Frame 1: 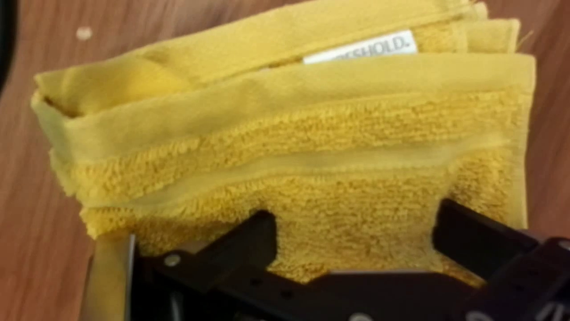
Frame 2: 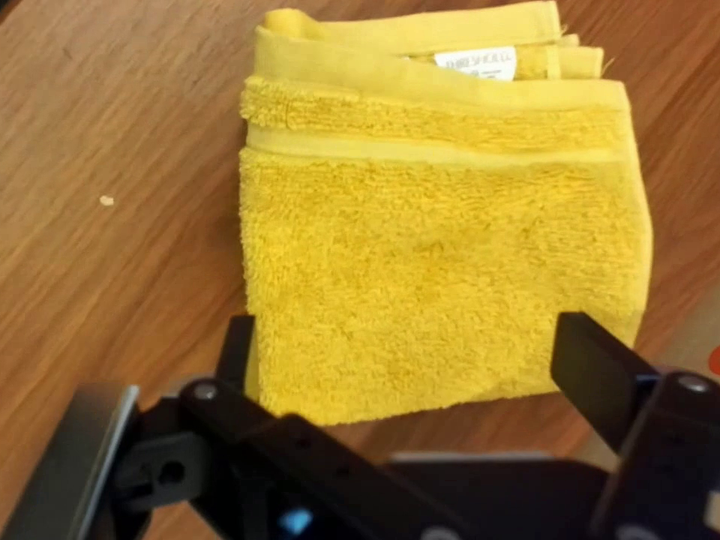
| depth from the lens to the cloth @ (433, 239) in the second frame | 10 in |
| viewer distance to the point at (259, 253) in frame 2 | 9 in |
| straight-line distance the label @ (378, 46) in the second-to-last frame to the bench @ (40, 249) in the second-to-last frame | 7 in |
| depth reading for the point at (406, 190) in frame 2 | 9 in |
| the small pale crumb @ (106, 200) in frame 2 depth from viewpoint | 9 in |
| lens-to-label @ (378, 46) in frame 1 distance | 5 in |
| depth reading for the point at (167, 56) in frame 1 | 5 in |
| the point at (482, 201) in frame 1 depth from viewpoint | 6 in |
